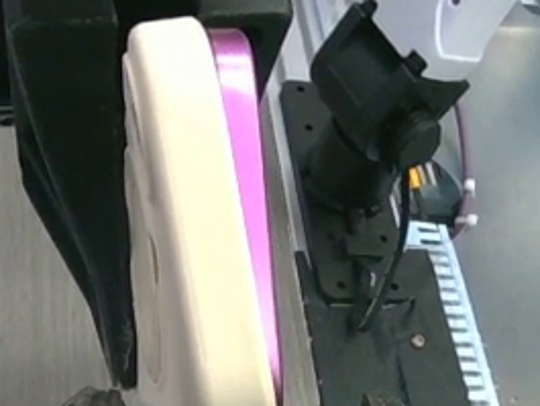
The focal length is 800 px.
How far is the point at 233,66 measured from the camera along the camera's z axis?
13.4 cm

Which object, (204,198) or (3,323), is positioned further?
(3,323)

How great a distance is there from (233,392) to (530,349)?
0.492 m

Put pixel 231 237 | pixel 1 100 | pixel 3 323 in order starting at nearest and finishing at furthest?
pixel 231 237
pixel 1 100
pixel 3 323

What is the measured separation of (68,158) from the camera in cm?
19.7

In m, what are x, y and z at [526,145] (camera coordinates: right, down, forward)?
(0.219, -0.047, 0.697)

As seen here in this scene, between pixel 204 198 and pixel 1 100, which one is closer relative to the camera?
pixel 204 198

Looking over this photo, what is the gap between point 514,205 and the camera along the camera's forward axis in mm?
650

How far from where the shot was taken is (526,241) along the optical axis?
629 millimetres

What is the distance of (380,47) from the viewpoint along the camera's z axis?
48.9cm

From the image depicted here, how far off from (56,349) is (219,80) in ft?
1.217

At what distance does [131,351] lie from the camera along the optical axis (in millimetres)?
226

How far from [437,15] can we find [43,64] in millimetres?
319

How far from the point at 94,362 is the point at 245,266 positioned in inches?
14.55

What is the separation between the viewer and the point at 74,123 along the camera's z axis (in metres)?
0.191

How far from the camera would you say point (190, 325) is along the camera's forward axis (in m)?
0.119

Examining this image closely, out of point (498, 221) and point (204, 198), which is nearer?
point (204, 198)

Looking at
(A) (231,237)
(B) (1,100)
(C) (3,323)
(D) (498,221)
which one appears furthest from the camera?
(D) (498,221)

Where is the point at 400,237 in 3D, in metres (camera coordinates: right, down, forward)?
(0.090, 0.025, 0.559)

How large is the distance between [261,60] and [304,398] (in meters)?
0.338

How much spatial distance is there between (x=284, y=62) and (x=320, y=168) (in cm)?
14.0

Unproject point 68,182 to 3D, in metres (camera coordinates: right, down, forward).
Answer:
(-0.050, -0.005, 0.201)

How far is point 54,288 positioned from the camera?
0.490 m
